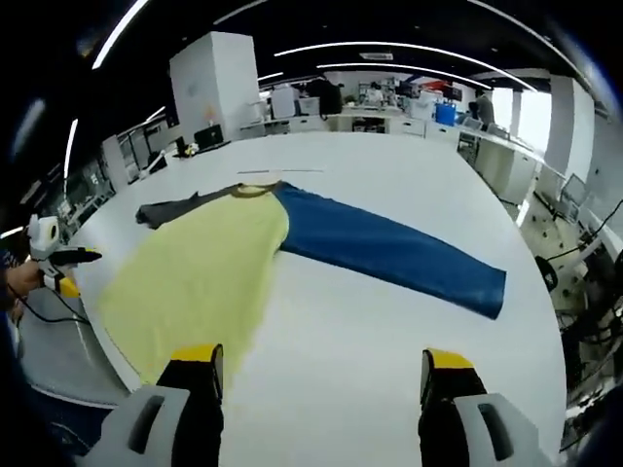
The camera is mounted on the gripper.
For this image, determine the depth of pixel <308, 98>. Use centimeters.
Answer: Maybe 191.6 centimeters.
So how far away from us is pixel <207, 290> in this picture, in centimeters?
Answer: Around 22.4 centimeters.
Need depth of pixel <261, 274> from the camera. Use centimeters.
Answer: 23.2 centimeters.
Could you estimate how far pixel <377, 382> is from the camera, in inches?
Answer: The camera is 5.5 inches from pixel <377, 382>.
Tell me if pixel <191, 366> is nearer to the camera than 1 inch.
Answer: Nope.
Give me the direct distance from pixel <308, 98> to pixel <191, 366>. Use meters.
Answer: 2.612 meters
